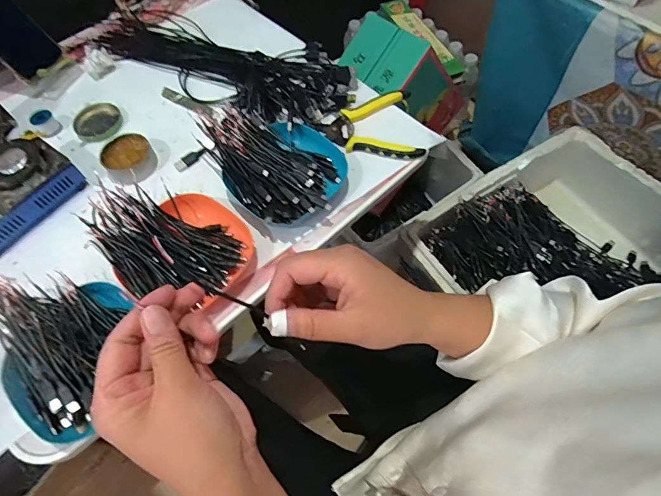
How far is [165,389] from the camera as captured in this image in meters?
0.229

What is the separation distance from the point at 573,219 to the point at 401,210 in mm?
387

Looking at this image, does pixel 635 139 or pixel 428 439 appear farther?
pixel 635 139

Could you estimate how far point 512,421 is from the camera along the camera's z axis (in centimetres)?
27.6

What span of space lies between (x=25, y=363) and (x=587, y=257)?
2.832 feet

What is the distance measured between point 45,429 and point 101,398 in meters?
0.211

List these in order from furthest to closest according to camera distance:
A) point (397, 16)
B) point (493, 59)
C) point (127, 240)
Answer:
point (397, 16), point (493, 59), point (127, 240)

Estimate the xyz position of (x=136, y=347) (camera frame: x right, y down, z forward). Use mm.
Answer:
(-121, 62, 249)

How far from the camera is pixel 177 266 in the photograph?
0.436 m

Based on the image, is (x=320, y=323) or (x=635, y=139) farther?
(x=635, y=139)

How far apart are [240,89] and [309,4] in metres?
0.839

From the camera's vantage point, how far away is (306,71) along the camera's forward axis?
0.592 meters

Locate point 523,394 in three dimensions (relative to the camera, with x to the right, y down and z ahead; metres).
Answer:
(0.138, 0.105, 0.287)

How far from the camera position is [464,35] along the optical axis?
1.197 meters

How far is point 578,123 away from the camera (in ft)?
2.616

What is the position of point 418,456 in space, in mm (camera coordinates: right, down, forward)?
(72, 171, 326)

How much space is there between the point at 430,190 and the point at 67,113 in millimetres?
793

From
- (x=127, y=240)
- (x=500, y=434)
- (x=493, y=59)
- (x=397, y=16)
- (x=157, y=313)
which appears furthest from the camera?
(x=397, y=16)

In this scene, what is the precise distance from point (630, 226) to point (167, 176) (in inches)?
33.16

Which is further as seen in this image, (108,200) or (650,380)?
(108,200)

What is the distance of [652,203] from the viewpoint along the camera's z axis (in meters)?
0.715

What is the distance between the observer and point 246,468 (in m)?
0.241

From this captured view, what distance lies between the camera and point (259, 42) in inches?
25.35
